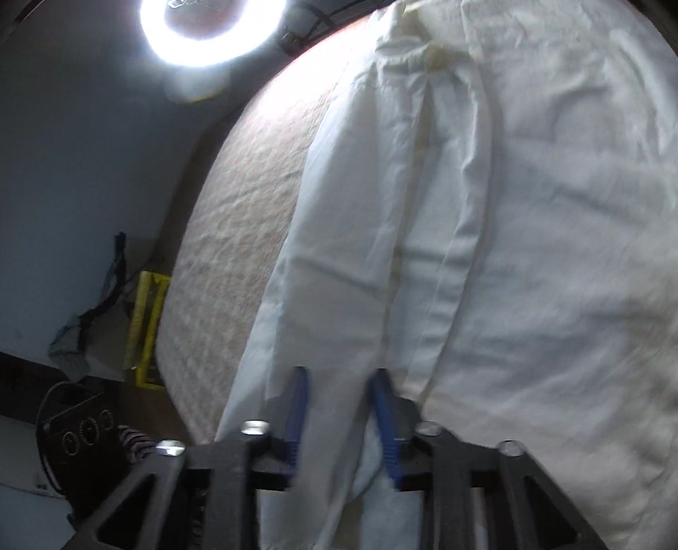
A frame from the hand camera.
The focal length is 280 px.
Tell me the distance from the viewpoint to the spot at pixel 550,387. Approximately 71 mm
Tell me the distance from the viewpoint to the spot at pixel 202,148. Approximately 2093 mm
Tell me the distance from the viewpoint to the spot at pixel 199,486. Approximately 58 mm
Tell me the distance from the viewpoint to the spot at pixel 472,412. Approximately 87 mm
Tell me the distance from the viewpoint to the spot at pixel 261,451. Approximately 70 mm
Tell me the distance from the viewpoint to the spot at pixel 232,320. Approximately 231 mm
